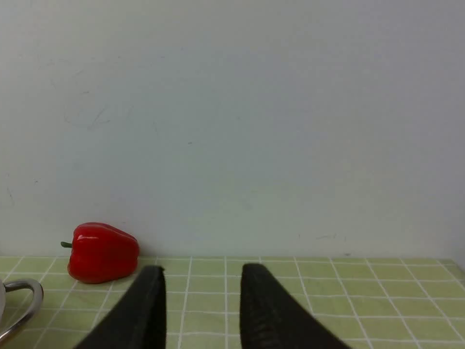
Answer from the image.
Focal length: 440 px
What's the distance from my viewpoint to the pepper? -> 54.9 cm
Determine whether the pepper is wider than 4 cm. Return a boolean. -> true
